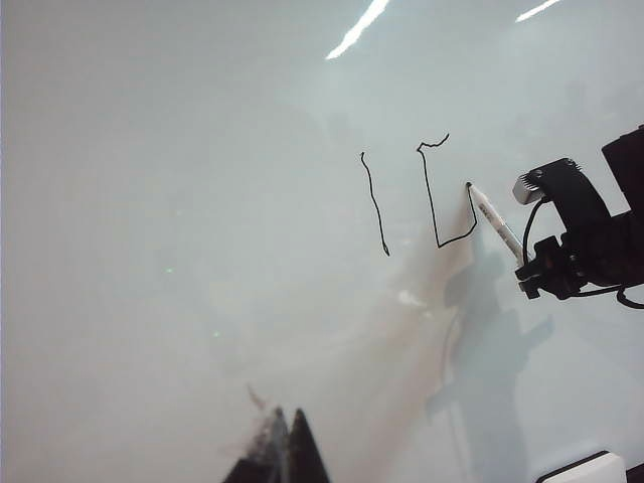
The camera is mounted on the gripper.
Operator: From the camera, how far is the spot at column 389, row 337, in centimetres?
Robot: 56.6
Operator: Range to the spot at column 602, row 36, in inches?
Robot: 23.4
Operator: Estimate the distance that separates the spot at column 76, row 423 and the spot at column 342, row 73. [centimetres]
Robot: 48.2
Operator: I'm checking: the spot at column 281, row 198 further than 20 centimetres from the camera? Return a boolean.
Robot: true
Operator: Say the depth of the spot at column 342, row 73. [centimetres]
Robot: 52.4
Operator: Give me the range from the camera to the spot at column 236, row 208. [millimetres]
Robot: 511
